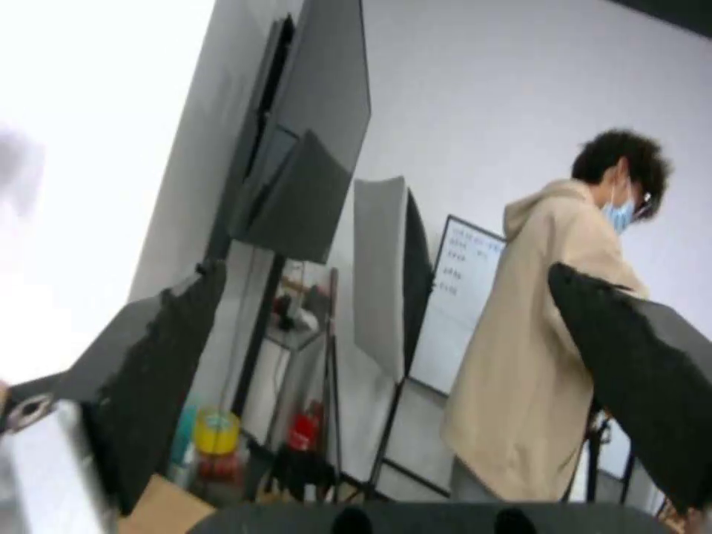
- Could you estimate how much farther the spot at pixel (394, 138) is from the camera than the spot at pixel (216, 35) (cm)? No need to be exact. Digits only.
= 200
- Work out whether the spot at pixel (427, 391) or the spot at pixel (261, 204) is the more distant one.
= spot at pixel (427, 391)
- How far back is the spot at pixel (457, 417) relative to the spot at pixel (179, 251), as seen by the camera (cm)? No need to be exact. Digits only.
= 14
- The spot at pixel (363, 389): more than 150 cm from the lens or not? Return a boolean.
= true
